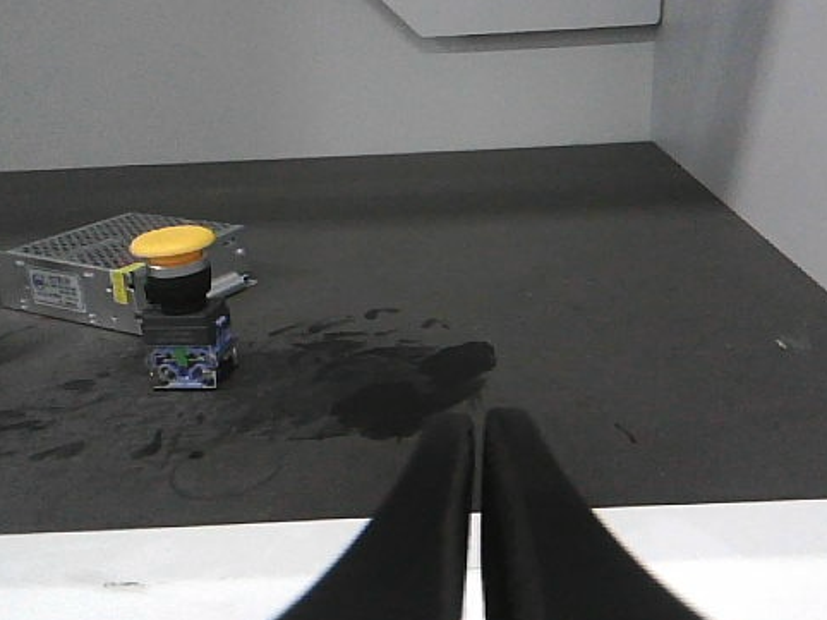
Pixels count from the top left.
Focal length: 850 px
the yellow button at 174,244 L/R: Left
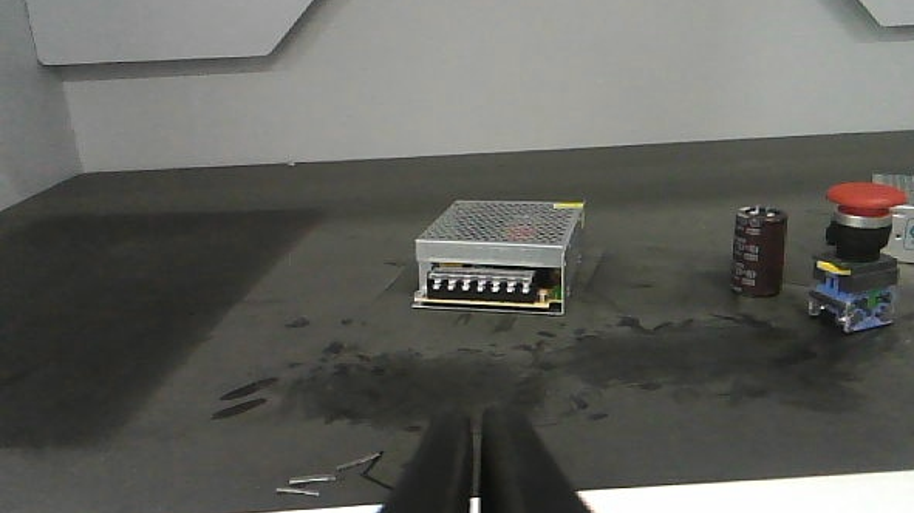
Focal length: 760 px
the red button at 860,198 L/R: Right
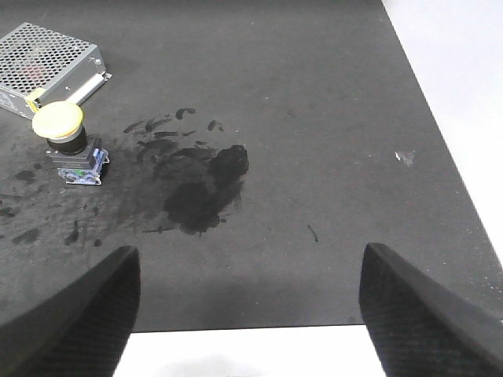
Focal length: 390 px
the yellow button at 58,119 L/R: Left
